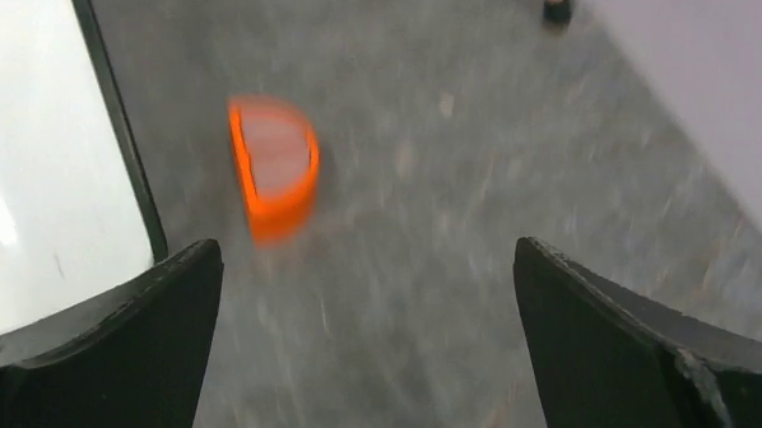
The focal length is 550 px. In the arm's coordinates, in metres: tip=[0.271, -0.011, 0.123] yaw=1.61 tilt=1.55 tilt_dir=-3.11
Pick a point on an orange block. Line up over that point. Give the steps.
Orange block: at (274, 139)
Going straight down, the gripper lands at: (346, 384)
Error right in the image: about -0.041 m
Error up in the image: about 0.106 m
Image right, in the arm's axes = (cos(yaw), sin(yaw)) = (cos(1.61), sin(1.61)) = (-0.039, 0.999)
Image up, in the arm's axes = (-sin(yaw), cos(yaw)) = (-0.999, -0.039)
Move = error right * image right + error up * image up = -0.041 * (-0.039, 0.999) + 0.106 * (-0.999, -0.039) = (-0.104, -0.045) m
Goal = tip + move = (0.271, -0.011) + (-0.104, -0.045) = (0.167, -0.056) m
Distance to move = sqrt((-0.104)^2 + (-0.045)^2) = 0.113 m
Lined up already (within 0.02 m)? 0.113 >= 0.02, so no
